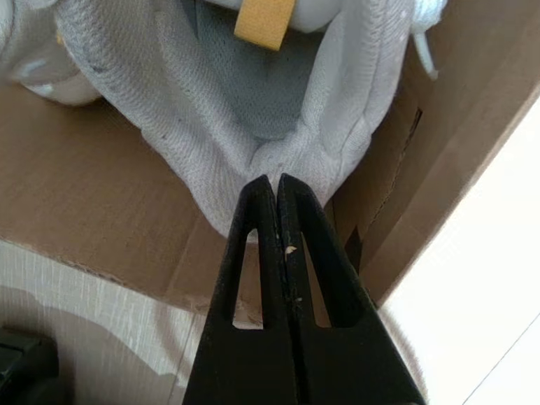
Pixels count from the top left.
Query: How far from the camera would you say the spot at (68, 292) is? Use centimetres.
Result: About 30.3 centimetres from the camera.
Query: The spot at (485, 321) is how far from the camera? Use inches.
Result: Estimated at 11.7 inches.
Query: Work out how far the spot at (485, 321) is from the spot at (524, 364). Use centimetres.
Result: Roughly 4.6 centimetres.
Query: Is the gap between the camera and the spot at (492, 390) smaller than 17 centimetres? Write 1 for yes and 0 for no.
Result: 0
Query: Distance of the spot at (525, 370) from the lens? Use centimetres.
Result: The camera is 31.2 centimetres from the spot at (525, 370).
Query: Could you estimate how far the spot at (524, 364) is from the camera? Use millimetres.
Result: The camera is 310 millimetres from the spot at (524, 364).
